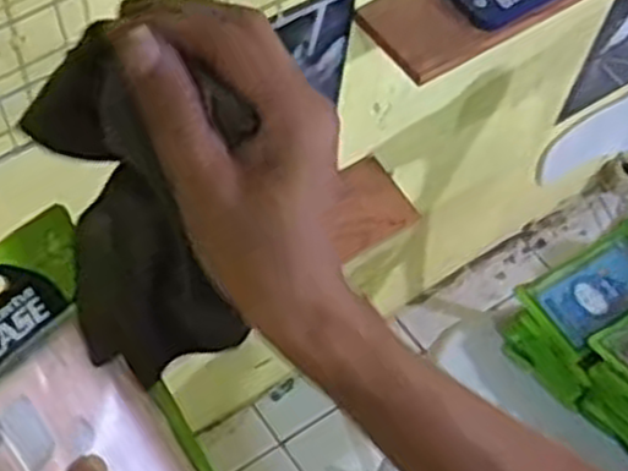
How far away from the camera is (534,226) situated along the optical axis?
1798 millimetres

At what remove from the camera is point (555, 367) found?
1103 mm

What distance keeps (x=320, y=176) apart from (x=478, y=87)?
0.865 m

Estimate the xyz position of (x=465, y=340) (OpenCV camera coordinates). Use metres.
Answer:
(0.185, 0.129, 1.164)

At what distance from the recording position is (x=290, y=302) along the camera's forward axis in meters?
0.349

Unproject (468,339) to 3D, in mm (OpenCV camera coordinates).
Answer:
(188, 128, 1165)

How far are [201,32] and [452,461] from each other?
0.626 feet

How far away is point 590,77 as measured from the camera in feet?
4.669

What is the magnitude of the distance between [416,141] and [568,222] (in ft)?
2.304

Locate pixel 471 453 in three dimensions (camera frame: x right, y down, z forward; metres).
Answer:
(0.061, 0.085, 0.369)

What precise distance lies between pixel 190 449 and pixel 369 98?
2.272ft

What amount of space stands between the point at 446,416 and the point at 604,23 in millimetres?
1099

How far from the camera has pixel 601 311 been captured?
1.132 m

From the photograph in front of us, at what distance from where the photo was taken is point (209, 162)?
338mm

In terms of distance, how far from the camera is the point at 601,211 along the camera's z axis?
1.818 meters

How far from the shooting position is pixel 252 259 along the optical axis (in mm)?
347

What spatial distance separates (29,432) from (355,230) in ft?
2.537

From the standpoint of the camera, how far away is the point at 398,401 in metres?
0.364
